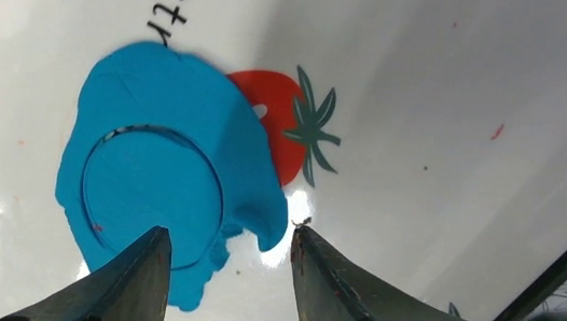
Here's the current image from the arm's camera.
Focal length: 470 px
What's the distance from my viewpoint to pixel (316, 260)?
About 110 millimeters.
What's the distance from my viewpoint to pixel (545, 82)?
About 154 millimeters.
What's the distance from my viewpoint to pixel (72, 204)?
About 203 millimeters.
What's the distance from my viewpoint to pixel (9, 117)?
About 199 millimeters.
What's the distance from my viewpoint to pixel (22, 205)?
About 211 millimeters.
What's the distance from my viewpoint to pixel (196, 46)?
About 173 millimeters.
